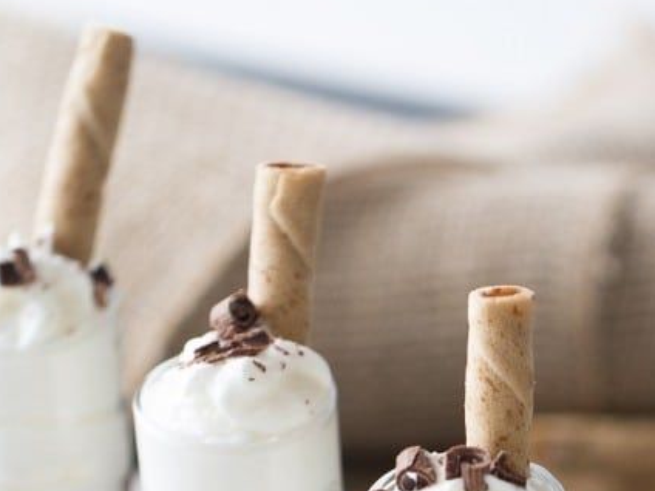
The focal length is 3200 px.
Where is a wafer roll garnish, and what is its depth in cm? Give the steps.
Location: (84, 141)
Edges: (62, 253), (108, 28)
Size in the image = √((108 − 62)² + (253 − 28)²) = 230 px
True size ≈ 4.8 cm
Distance = focal length × true size / size in the image = 3200 × 4.8 / 230 = 66.8 cm
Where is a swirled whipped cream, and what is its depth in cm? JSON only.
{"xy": [243, 484], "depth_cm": 63.3}
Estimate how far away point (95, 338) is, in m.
0.68
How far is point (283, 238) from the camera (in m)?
0.63
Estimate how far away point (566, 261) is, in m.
0.84
